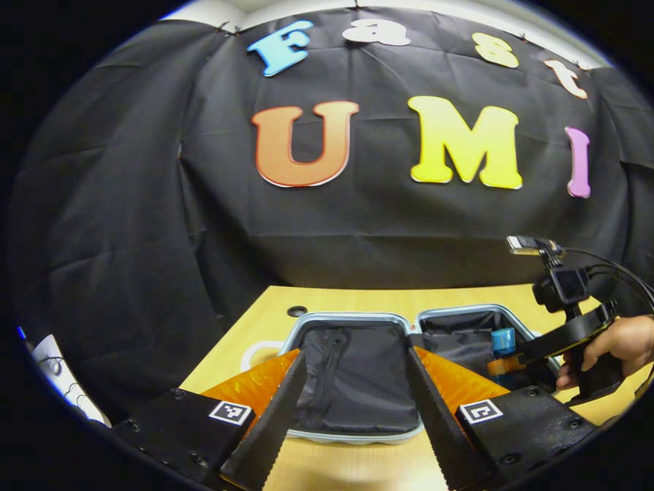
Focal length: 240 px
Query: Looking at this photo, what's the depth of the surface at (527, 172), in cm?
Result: The depth is 44 cm.
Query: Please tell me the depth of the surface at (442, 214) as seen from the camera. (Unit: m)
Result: Its depth is about 0.54 m.
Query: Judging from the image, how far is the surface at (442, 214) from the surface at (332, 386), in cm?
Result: About 51 cm, straight-line.
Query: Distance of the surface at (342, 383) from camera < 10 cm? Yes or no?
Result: no
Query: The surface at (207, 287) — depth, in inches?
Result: Depth: 26 in.
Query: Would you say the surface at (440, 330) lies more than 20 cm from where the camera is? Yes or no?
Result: yes
